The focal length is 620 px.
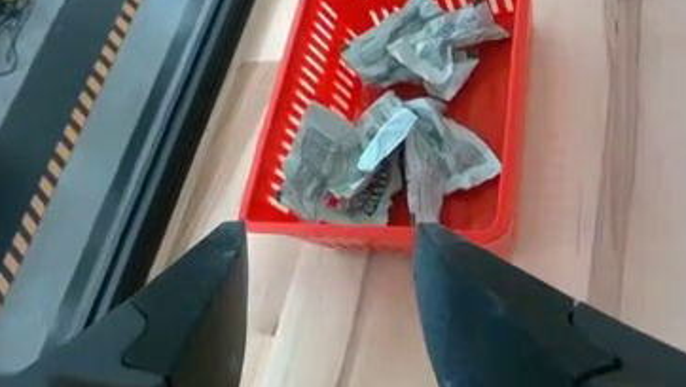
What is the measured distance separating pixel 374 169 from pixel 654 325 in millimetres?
121

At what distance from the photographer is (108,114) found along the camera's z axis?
6.225 feet

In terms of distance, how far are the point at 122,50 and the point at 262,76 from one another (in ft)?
6.04

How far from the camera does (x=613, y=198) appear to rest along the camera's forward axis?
0.26 meters

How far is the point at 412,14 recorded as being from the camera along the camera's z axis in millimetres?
311

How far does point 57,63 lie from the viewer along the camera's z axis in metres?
2.13

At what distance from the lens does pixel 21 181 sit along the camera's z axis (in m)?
1.90

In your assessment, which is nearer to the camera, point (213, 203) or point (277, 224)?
point (277, 224)

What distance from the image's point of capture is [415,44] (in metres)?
0.30

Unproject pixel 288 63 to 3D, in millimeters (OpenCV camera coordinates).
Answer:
(-26, -62, 291)

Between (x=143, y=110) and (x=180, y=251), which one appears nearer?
(x=180, y=251)

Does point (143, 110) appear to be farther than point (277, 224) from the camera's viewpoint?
Yes

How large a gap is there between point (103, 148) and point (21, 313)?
533 mm

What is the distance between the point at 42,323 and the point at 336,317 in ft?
5.25

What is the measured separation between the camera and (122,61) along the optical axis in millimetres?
1989

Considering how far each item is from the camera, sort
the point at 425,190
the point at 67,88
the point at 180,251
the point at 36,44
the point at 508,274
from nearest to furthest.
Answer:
1. the point at 508,274
2. the point at 425,190
3. the point at 180,251
4. the point at 67,88
5. the point at 36,44

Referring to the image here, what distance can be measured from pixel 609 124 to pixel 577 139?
0.046 feet

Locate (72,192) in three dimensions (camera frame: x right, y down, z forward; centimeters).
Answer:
(-83.2, -0.1, 181.7)

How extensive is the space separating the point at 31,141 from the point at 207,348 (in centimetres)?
218.6

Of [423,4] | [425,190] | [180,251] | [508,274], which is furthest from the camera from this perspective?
[180,251]

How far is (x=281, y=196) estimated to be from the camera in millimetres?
273

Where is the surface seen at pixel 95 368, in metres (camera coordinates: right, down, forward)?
(-0.024, 0.017, 0.058)

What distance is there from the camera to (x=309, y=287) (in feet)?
0.98
